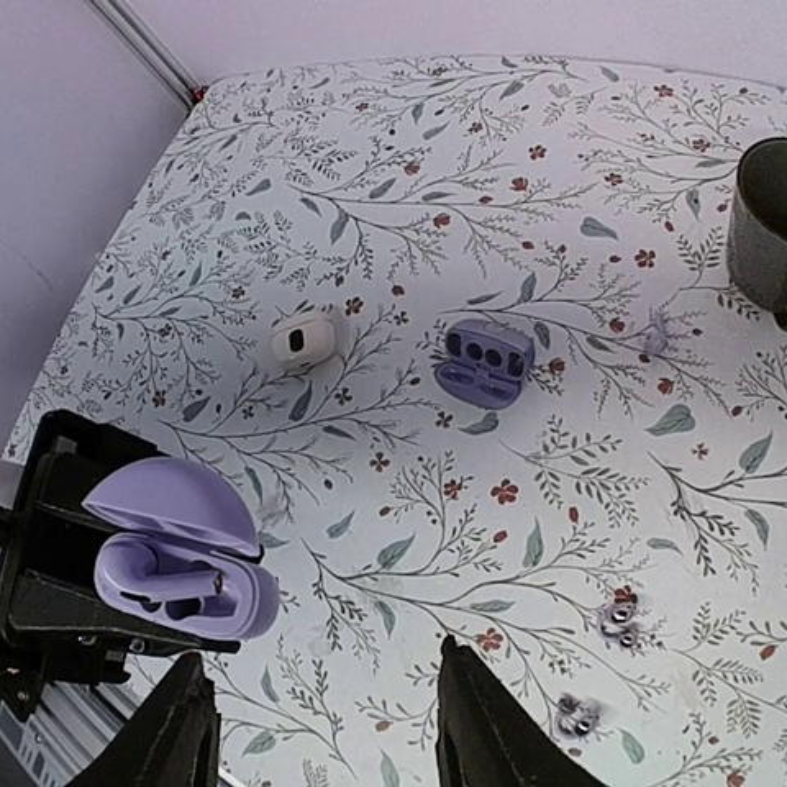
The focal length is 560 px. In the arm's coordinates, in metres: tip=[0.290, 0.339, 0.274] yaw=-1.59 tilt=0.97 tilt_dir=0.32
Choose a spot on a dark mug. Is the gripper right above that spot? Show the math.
Dark mug: at (782, 245)
Going straight down, the gripper lands at: (516, 639)
Error right in the picture ≈ 0.206 m
Error up in the picture ≈ 0.175 m
Picture right, in the arm's axes = (cos(yaw), sin(yaw)) = (cos(-1.59), sin(-1.59)) = (-0.019, -1.000)
Picture up, in the arm's axes = (-sin(yaw), cos(yaw)) = (1.000, -0.019)
Move = error right × picture right + error up × picture up = 0.206 × (-0.019, -1.000) + 0.175 × (1.000, -0.019) = (0.171, -0.209) m
Goal = tip + move = (0.290, 0.339) + (0.171, -0.209) = (0.461, 0.130) m
Length of the move = √(0.171² + (-0.209)²) = 0.270 m
Lined up (within 0.02 m)? 0.270 ≥ 0.02, so no
